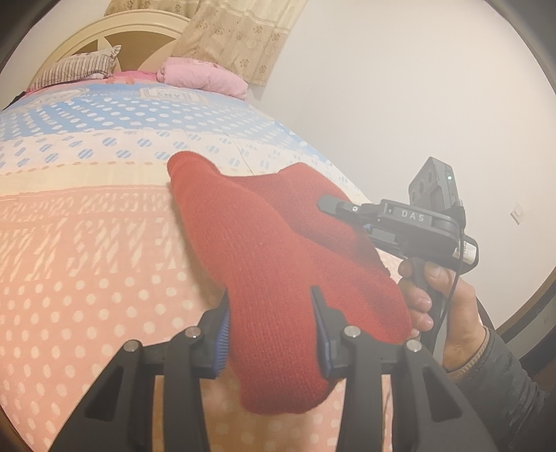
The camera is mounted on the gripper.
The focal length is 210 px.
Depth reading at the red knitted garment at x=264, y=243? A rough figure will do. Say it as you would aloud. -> Twelve centimetres
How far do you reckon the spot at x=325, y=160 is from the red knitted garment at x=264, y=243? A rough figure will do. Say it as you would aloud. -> Seventy centimetres
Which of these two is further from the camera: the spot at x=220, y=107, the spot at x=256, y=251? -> The spot at x=220, y=107
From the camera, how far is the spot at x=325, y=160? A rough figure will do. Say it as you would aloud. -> Seventy-two centimetres
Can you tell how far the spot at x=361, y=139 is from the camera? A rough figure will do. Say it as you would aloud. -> One hundred thirty centimetres
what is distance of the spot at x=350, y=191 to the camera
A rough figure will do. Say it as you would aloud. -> Fifty-nine centimetres
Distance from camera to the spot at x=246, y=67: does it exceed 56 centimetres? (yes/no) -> Yes
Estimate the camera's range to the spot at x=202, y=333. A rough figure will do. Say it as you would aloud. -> Eight centimetres
